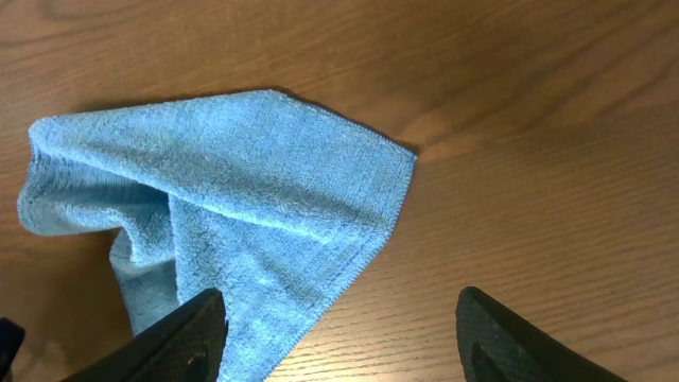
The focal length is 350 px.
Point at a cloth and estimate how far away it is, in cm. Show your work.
Position in the image: (248, 187)
Opposite edges: (45, 118), (349, 285)
Size in pixels = √((349 − 45)² + (285 − 118)²) = 347 px
Actual size ≈ 28.5 cm
Depth = focal length × actual size / size in pixels = 350 × 28.5 / 347 = 28.7 cm
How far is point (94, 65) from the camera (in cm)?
32.2
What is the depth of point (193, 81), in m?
0.297
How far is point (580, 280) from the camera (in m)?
0.221
